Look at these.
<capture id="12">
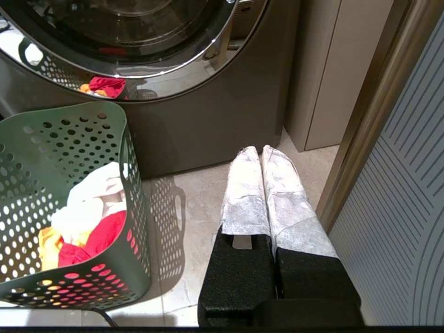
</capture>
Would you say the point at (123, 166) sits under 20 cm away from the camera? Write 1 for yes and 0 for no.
0

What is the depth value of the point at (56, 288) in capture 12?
46.5 cm

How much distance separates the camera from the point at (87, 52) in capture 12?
56.8 cm

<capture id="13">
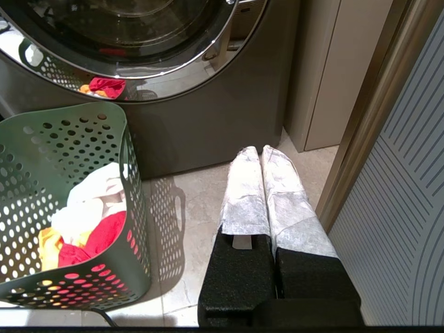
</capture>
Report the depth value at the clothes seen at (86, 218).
68.8 cm

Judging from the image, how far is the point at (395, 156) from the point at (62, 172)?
73.3 cm

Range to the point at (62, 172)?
75.6 cm

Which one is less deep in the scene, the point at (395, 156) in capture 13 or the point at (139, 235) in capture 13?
the point at (395, 156) in capture 13

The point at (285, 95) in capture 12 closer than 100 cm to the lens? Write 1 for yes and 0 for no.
1

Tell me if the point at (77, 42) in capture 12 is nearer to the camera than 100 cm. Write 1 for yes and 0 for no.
1

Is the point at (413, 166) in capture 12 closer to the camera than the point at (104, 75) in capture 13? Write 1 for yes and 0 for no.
1

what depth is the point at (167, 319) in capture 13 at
62.4 cm

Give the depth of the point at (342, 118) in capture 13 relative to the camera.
82.9 cm

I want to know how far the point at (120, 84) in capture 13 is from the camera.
61.5 cm

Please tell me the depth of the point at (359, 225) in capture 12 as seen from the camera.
50.0 cm

